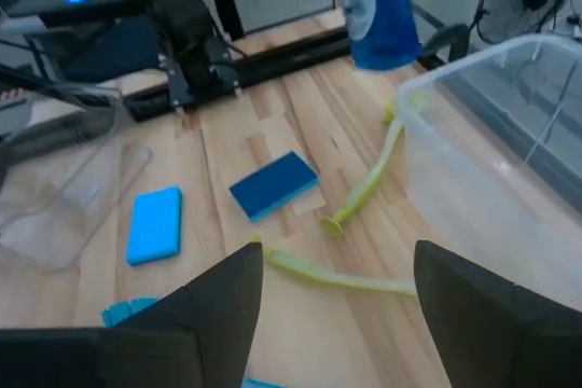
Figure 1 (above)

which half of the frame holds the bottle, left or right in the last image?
Right.
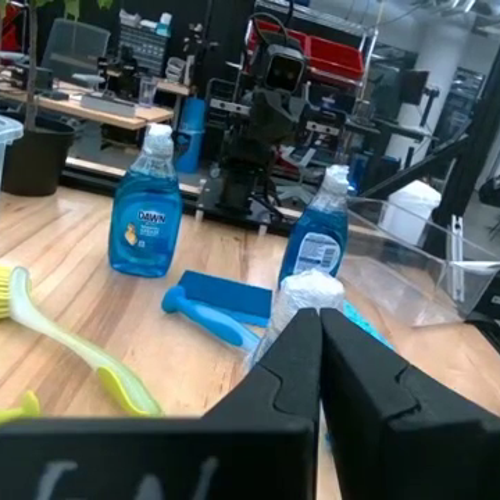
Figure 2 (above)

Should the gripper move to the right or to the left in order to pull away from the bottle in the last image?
Right.
